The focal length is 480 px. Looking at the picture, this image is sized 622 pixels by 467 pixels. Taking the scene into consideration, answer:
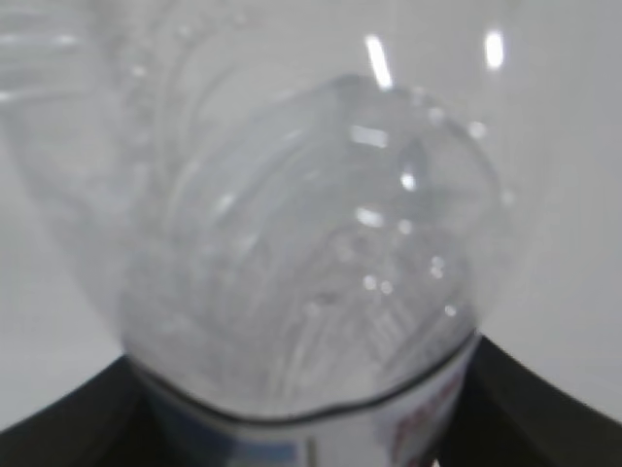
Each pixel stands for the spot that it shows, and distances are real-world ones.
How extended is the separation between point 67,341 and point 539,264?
1.154ft

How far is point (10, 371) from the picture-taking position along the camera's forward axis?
33.4 centimetres

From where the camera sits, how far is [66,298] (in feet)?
1.232

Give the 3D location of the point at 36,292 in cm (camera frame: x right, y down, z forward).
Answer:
(-20.0, 5.5, 34.8)

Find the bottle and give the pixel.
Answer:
[311,254]

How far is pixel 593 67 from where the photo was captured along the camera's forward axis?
0.970 ft

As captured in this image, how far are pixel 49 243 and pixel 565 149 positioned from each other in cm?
36.1

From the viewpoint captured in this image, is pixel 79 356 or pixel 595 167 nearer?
pixel 595 167

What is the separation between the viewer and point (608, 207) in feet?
0.922

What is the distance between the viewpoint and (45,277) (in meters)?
0.353

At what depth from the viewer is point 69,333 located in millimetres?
380

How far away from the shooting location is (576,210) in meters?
0.289

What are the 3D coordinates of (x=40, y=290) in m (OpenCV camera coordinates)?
(-0.199, 0.054, 0.350)

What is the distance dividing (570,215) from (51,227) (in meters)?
0.349

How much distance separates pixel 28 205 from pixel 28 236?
0.073 feet

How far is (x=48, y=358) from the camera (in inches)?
14.25
